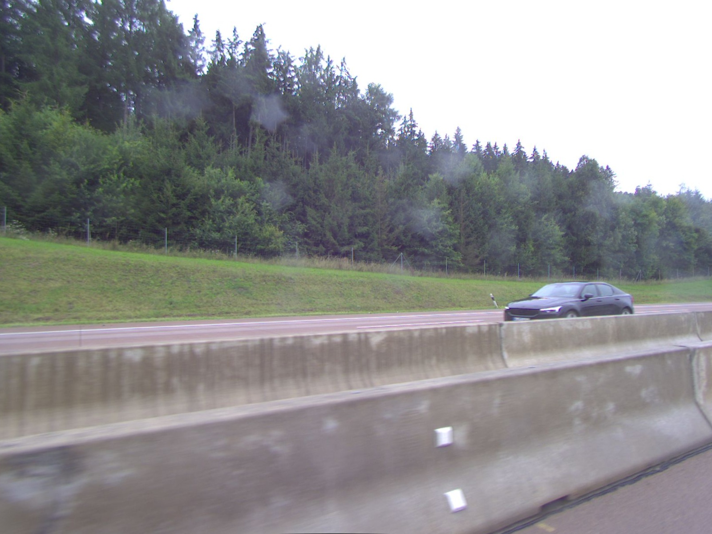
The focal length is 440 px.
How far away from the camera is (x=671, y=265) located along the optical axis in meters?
71.1

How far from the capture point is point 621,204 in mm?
63269

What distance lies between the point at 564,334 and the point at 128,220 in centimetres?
3348

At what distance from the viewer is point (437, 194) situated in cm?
4844

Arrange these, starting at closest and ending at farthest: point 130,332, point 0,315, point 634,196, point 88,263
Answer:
1. point 130,332
2. point 0,315
3. point 88,263
4. point 634,196

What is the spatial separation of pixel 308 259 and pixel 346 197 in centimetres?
903

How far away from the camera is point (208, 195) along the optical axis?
115 feet

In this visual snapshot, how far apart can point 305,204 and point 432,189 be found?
62.4 feet

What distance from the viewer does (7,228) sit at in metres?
27.1

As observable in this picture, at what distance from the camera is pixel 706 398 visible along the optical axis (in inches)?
178

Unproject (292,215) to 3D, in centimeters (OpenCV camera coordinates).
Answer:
(-614, -477, 4182)

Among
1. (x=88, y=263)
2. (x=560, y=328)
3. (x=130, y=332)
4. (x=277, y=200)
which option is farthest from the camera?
(x=277, y=200)

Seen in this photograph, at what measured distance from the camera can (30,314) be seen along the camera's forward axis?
61.6 ft

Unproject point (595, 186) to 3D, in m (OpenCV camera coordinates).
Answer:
(31.54, -10.25, 59.44)

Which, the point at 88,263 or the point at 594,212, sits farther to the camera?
the point at 594,212

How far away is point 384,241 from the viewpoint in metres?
44.4

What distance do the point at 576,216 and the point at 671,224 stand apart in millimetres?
22402

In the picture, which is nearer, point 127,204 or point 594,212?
point 127,204

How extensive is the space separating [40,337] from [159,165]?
26.1 m

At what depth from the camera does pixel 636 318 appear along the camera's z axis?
8.42m

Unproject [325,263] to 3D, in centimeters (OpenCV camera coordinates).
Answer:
(-263, -29, 3668)

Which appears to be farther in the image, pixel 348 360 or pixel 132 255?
pixel 132 255

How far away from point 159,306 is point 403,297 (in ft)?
53.8
